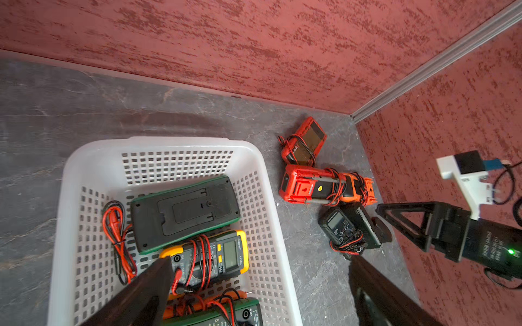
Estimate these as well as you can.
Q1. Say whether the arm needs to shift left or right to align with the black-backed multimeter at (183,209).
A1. Left.

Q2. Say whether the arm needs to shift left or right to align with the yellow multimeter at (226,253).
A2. Left.

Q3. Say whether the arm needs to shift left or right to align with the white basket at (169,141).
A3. Left.

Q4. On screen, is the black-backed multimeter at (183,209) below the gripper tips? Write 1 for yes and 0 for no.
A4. 0.

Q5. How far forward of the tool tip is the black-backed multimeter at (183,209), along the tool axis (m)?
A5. About 0.174 meters.

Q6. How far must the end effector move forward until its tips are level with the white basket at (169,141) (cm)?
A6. About 18.8 centimeters.

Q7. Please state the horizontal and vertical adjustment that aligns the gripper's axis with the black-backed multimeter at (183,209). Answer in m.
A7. 0.125 meters left; 0.114 meters down.

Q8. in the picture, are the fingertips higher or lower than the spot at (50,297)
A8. Higher.

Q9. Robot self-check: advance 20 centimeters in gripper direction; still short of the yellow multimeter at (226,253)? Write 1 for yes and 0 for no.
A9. 0

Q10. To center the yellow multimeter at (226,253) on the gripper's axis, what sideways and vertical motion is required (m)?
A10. 0.055 meters left; 0.180 meters down.

